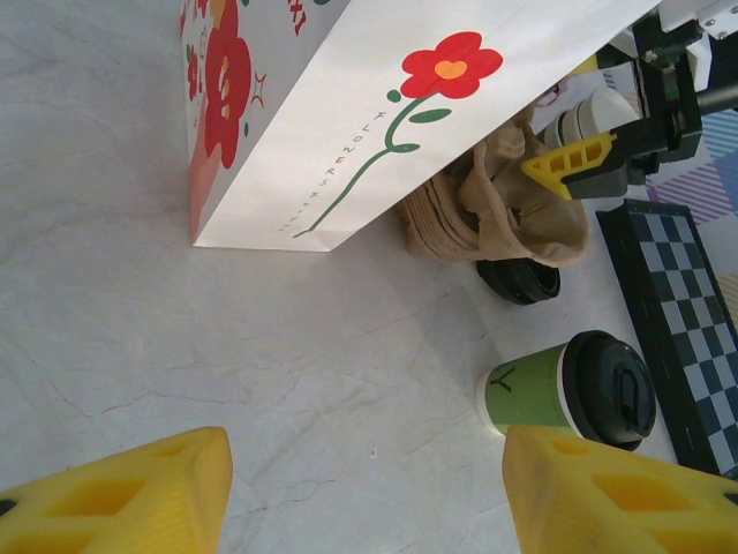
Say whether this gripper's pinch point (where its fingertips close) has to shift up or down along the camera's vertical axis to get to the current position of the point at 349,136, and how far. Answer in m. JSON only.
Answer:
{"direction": "up", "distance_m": 0.104}

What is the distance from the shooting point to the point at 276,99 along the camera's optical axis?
0.631 feet

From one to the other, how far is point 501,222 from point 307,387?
179 mm

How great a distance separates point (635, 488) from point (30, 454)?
0.924 ft

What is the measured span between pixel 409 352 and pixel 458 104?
8.87 inches

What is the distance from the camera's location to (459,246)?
0.35m

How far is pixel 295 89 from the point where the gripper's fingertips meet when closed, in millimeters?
144

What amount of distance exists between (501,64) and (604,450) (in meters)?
0.16

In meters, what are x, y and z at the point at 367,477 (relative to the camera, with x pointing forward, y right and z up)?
(0.330, 0.003, -0.145)

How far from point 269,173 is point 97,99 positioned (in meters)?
0.17

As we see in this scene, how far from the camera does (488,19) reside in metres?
0.16

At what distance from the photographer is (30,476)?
0.23 meters

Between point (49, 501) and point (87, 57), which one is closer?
point (49, 501)

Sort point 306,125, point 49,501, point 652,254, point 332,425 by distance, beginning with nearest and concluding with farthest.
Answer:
point 49,501 < point 306,125 < point 332,425 < point 652,254

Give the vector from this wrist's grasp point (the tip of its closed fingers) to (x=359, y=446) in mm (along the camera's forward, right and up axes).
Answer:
(242, -3, -89)

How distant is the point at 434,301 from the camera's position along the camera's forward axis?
415 millimetres

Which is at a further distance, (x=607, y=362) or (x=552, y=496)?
(x=607, y=362)

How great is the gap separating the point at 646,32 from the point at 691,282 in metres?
0.51

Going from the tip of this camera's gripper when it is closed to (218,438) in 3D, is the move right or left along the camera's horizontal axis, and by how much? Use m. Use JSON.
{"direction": "left", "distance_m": 0.029}

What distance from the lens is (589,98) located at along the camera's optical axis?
38.7cm

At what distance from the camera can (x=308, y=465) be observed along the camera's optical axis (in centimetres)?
31.1

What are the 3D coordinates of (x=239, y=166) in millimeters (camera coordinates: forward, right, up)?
(232, -63, 57)

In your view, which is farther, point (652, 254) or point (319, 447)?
point (652, 254)

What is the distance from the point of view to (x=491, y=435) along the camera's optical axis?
1.319ft

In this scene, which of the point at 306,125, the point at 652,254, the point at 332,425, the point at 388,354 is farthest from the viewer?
the point at 652,254

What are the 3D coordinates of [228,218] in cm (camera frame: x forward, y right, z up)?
(28.0, -8.3, 3.7)

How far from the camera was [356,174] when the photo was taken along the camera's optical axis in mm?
256
